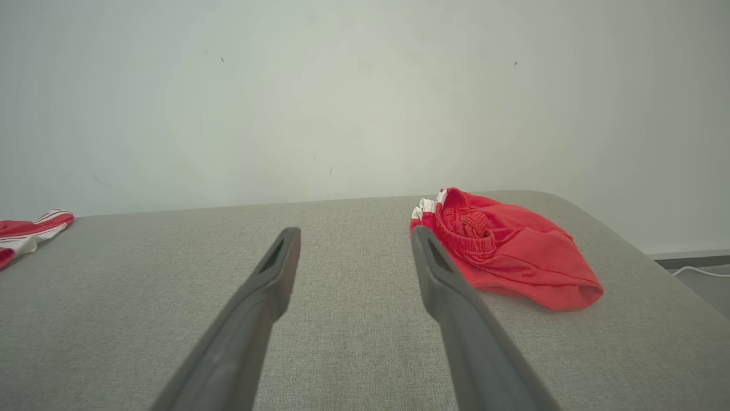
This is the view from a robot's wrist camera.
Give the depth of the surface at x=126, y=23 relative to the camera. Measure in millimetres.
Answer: 501 millimetres
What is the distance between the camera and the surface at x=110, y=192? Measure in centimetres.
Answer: 65.2 centimetres
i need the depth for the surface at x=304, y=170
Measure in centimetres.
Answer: 61.6 centimetres
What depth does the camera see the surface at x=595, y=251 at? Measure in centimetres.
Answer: 32.8 centimetres
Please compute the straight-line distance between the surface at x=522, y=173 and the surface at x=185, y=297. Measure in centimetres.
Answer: 64.3 centimetres
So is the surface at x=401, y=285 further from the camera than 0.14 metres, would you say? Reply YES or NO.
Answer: YES
